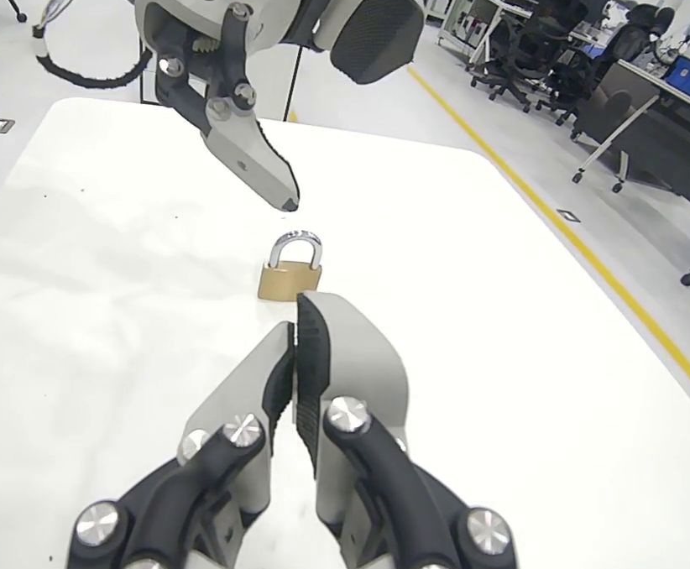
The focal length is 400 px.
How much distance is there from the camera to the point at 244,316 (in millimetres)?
289

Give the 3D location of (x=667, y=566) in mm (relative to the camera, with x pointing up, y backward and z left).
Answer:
(-169, -241, -197)

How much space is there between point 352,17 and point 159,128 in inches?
13.53

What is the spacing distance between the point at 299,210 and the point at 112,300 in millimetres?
210

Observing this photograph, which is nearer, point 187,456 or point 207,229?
point 187,456

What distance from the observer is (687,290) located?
7.250ft

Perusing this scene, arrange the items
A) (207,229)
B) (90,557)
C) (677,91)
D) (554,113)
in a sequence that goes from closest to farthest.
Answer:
(90,557) → (207,229) → (677,91) → (554,113)

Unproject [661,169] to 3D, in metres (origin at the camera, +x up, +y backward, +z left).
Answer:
(0.685, -2.646, -1.884)

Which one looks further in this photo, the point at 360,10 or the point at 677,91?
the point at 677,91

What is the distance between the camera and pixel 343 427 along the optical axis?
0.082m

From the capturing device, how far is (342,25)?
8.79 inches

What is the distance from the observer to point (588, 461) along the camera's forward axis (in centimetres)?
28.2

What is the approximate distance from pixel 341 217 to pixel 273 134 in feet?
0.616

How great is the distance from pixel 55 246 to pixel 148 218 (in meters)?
0.083

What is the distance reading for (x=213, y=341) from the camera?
264mm

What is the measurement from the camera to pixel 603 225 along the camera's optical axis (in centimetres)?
252.3

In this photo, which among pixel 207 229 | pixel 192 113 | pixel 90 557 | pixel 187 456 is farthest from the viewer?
pixel 207 229

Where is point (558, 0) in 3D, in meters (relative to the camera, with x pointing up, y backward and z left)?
(2.514, -3.874, -1.887)

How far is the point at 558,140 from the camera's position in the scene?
3621mm

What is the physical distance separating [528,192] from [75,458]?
275.8 cm

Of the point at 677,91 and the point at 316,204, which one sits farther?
the point at 677,91

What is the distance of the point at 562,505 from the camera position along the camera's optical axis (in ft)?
0.824

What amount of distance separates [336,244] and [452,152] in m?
0.333
